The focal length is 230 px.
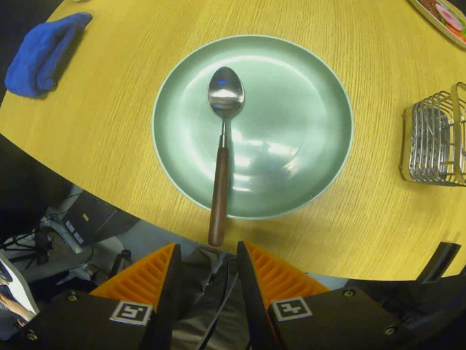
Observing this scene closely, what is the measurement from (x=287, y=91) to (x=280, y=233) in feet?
0.589

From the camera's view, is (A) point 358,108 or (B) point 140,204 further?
(B) point 140,204

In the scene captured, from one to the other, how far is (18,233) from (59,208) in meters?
0.388

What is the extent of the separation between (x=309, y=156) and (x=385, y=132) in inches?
4.29

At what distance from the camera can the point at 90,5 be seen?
0.976 ft

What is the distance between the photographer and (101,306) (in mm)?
64

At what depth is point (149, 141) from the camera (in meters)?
0.261

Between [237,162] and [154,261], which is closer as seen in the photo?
[154,261]

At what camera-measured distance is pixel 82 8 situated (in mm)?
301

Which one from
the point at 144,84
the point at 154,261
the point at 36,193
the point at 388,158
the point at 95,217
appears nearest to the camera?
the point at 154,261

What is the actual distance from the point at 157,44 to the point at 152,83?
0.079 metres

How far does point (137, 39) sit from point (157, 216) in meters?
0.305

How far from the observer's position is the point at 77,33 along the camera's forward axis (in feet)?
0.870

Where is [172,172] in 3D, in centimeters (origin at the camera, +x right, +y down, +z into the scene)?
(-6.2, -0.2, 22.4)

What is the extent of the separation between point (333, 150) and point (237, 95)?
0.124 m

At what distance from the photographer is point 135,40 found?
0.269 metres

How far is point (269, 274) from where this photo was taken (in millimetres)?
112

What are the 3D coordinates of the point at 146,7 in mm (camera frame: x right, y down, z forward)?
(-141, -337, 270)

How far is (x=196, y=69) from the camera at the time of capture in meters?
0.237

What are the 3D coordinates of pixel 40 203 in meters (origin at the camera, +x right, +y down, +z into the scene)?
(-1.107, 0.223, 0.965)

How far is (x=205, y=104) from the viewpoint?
24.5 centimetres

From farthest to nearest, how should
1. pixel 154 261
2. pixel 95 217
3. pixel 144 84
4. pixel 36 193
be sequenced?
pixel 36 193, pixel 95 217, pixel 144 84, pixel 154 261
